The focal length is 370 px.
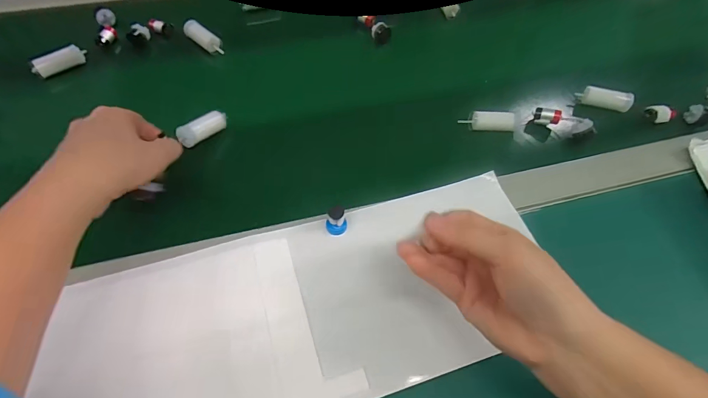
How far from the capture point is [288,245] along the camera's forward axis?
1.057ft

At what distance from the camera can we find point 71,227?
226mm

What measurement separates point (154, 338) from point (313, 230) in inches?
5.73

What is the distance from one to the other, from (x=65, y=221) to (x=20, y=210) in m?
0.02

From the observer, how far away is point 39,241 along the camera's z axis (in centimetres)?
20.3

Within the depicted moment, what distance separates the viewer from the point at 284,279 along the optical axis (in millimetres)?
308

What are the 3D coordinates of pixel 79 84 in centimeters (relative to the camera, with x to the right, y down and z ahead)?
(-34.4, -14.4, 46.7)

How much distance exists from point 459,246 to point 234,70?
42.8 cm

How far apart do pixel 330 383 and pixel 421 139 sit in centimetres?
39.2

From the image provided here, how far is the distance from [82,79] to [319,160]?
0.32 m

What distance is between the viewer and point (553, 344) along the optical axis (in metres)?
0.21

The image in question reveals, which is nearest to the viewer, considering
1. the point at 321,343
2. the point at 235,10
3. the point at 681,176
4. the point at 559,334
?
the point at 559,334

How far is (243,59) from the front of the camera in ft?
1.73

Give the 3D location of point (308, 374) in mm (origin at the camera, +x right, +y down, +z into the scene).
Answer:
(-33, 128, 271)

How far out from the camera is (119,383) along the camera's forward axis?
258 mm

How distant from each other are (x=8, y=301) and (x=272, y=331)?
0.16 meters

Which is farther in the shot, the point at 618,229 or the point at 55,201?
the point at 618,229

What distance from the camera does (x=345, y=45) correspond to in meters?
0.56

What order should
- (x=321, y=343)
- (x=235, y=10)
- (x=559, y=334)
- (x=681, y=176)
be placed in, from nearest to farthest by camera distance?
(x=559, y=334)
(x=321, y=343)
(x=681, y=176)
(x=235, y=10)

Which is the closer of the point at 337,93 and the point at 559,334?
the point at 559,334

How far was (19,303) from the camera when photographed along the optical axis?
0.19m

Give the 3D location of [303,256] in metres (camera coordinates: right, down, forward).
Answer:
(-0.043, 0.049, 0.318)

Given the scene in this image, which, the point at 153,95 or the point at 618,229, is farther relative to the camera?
the point at 153,95
